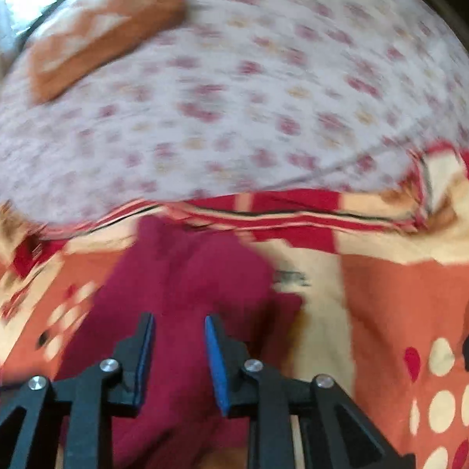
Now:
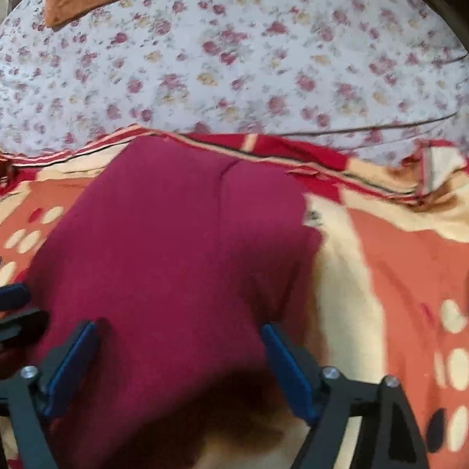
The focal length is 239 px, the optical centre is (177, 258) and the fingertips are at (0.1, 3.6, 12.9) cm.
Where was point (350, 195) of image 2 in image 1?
[345, 238]
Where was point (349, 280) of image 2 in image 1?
[327, 340]
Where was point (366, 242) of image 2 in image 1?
[353, 292]
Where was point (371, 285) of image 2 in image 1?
[349, 342]
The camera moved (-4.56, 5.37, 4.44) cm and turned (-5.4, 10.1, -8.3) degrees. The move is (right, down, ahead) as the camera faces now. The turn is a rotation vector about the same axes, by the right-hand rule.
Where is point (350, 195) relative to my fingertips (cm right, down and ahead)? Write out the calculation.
Match in image 1: (345, 238)
Lens distortion: too large to triangulate
Estimated depth ≈ 22.9 cm
Right of the camera ≈ 21.2 cm
Down from the camera ≈ -7.8 cm
From the fingertips = (right, down, depth) - fingertips = (21.2, -7.8, 22.9) - (0.1, 3.6, 12.9) = (21.1, -11.4, 10.0) cm
Between the fingers? no
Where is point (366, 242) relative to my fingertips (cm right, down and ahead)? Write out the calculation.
Match in image 1: (353, 292)
Lens distortion: too large to triangulate
Estimated depth ≈ 17.4 cm
Right of the camera ≈ 18.0 cm
Down from the camera ≈ -1.6 cm
From the fingertips = (right, down, depth) - fingertips = (18.0, -1.6, 17.4) - (0.1, 3.6, 12.9) = (17.9, -5.2, 4.5) cm
Between the fingers? no
